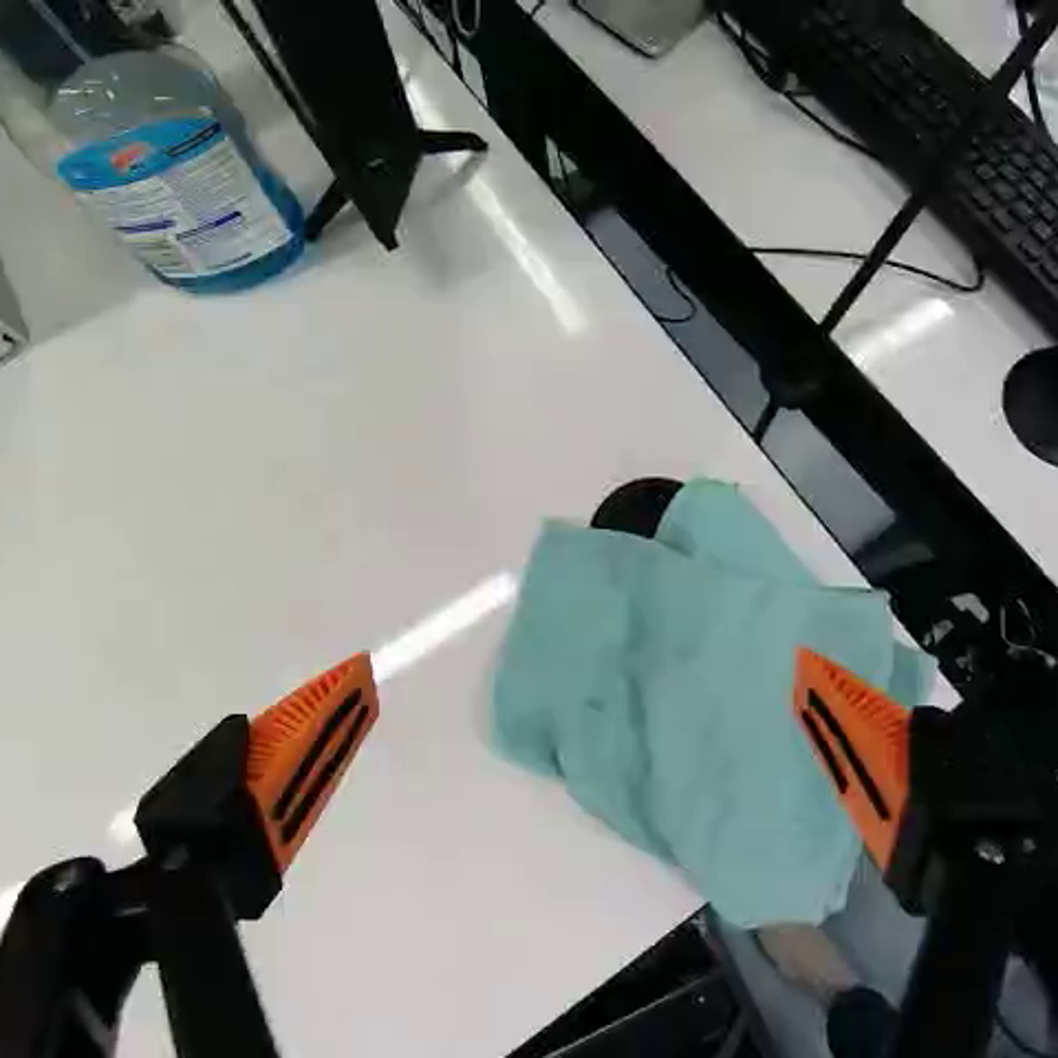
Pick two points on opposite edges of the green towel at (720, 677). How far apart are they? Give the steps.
Physical size ≈ 18.3 cm
Endpoints: (613, 826), (801, 565)
Size in pixels = √((801 − 613)² + (826 − 565)²) = 322 px
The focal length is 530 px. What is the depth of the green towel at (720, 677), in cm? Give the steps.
Depth = focal length × physical size ÷ size in pixels = 530 × 18.3 ÷ 322 = 30.1 cm
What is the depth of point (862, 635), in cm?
29.9
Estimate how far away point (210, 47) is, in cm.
42.6
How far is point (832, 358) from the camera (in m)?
0.36
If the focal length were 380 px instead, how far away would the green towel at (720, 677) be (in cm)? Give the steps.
Depth = focal length × physical size ÷ size in pixels = 380 × 18.3 ÷ 322 = 21.6 cm
